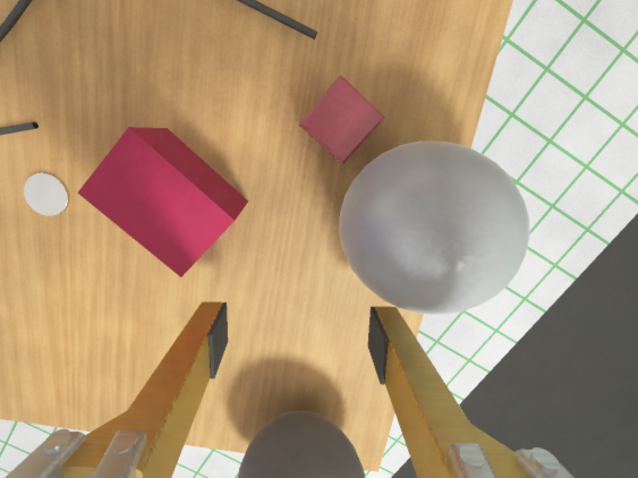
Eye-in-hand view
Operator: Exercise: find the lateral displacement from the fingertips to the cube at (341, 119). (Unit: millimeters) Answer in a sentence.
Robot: The lateral shift required before the jaws line up with the cube at (341, 119) is 17 mm to the right.
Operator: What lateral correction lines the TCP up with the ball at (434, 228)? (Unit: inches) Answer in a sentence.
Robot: The left/right gap between the gripper fingers and the ball at (434, 228) measures 1.6 in to the right.
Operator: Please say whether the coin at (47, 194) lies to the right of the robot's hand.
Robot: no
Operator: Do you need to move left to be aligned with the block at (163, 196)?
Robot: yes
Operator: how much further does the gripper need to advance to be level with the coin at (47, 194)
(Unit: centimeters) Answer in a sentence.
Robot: Along where the gripper points, the separation between its tips and the coin at (47, 194) is 3.1 cm.
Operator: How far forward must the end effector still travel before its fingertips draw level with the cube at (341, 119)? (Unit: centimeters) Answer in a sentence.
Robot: Counting only the direction the gripper points, the cube at (341, 119) is ahead of the jaw tips by 0.9 cm.
